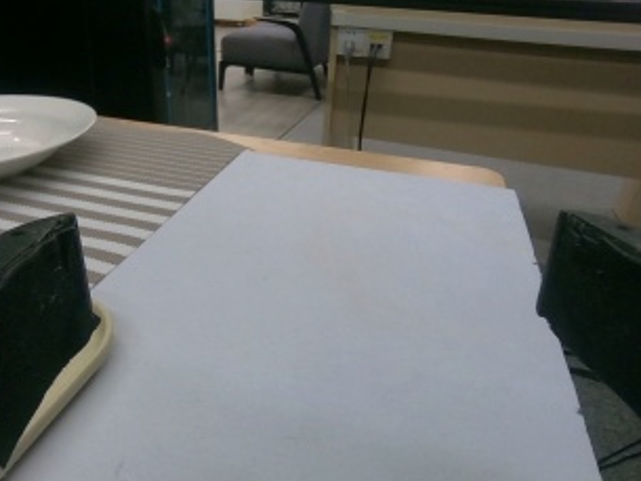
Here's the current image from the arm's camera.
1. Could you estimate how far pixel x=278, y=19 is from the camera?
approximately 336.2 cm
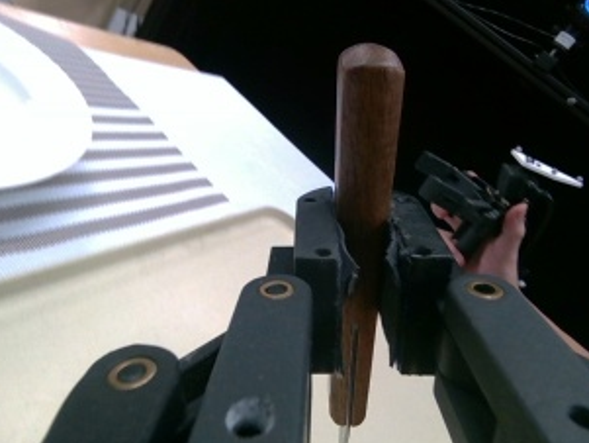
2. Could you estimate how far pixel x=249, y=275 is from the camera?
approximately 33.4 cm
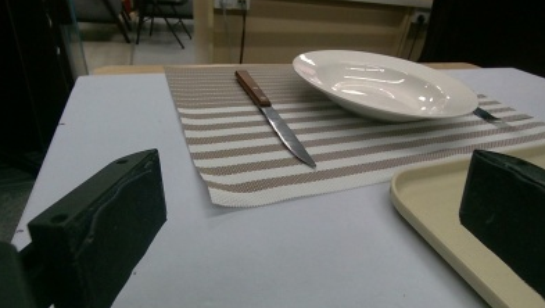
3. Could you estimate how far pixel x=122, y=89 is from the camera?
approximately 33.1 cm
